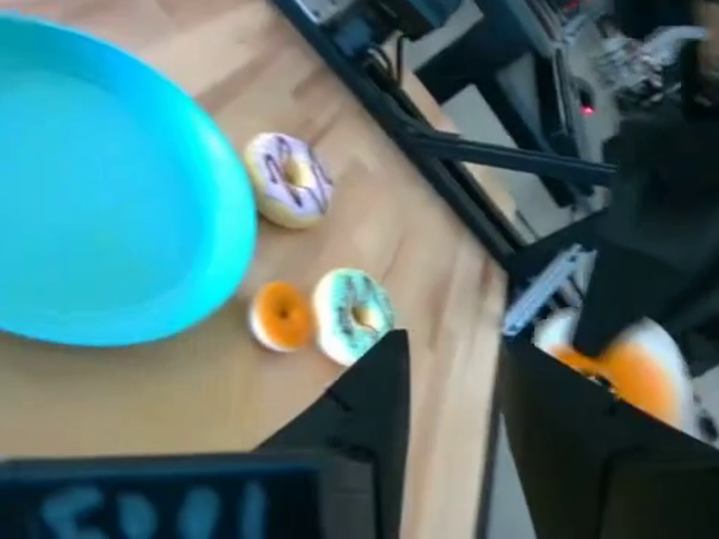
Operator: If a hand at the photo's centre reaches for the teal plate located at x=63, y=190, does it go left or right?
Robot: left
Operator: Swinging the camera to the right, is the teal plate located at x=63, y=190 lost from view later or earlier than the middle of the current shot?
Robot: earlier
